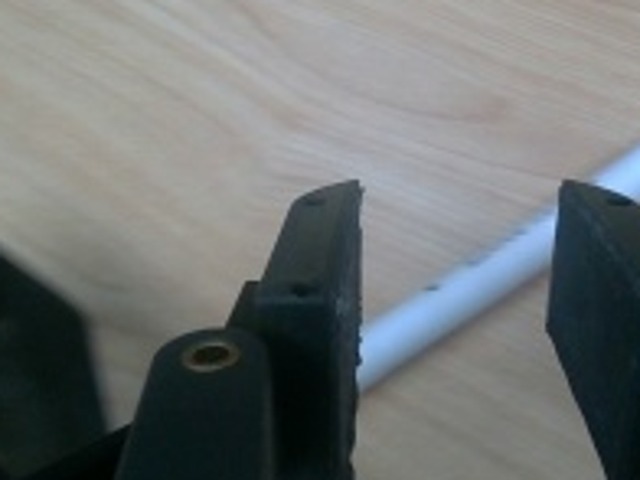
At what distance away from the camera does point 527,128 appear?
19.0 cm

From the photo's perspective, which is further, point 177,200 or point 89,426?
point 177,200

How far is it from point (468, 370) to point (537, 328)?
0.020 m

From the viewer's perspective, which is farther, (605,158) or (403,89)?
(403,89)

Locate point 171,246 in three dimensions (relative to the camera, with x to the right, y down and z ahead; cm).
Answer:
(-4.0, 0.2, 20.0)

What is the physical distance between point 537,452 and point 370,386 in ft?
0.136

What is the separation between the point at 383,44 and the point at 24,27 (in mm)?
123

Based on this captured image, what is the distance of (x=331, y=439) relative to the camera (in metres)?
0.081

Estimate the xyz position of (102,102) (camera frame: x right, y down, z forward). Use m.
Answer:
(-0.066, -0.043, 0.225)

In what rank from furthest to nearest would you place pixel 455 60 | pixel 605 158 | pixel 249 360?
pixel 455 60
pixel 605 158
pixel 249 360

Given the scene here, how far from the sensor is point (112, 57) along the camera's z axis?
0.232m

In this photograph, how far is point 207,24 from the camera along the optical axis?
0.229 m

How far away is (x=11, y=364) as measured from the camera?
0.477 ft

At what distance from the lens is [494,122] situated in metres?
0.193

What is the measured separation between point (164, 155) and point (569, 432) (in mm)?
134

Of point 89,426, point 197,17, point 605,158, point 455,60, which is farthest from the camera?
point 197,17

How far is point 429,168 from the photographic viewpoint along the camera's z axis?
19.2 cm

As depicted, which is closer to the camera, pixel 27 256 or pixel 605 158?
pixel 605 158

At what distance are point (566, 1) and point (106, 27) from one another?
0.147 m

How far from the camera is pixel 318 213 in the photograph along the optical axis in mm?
98

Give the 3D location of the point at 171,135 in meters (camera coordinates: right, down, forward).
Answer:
(-0.043, -0.031, 0.215)

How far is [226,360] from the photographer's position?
74mm

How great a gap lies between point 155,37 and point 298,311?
17.8 centimetres
